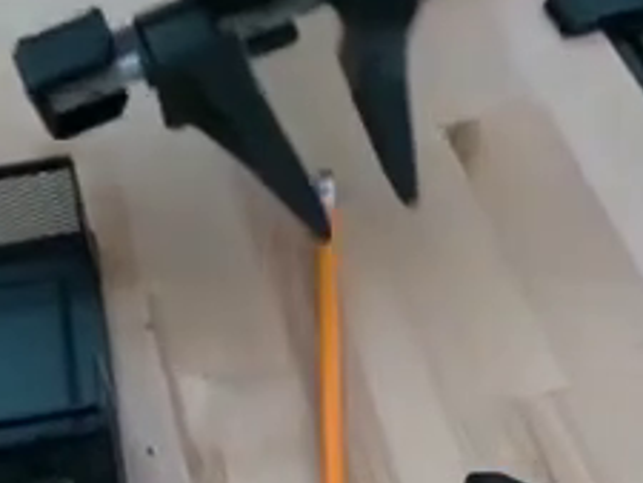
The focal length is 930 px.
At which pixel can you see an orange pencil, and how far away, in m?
(330, 438), 0.320 m

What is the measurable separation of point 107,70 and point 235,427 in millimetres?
130

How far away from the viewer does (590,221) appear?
390mm

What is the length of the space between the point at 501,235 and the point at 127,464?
0.173 m

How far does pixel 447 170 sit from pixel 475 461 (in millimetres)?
131

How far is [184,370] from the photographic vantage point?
337 mm

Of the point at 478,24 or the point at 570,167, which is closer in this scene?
the point at 570,167

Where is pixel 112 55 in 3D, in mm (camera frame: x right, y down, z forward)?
(-69, -61, 306)

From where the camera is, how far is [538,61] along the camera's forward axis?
0.444 meters

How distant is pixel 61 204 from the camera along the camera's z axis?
0.345 meters

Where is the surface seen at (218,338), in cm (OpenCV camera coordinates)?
(-3.9, 3.7, 34.6)

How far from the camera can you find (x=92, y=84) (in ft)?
1.019

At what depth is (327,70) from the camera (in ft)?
1.427

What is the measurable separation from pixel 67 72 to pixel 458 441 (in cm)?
18.2

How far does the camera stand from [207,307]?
1.161 ft

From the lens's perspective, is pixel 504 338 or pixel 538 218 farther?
pixel 538 218

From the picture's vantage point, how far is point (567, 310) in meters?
0.364
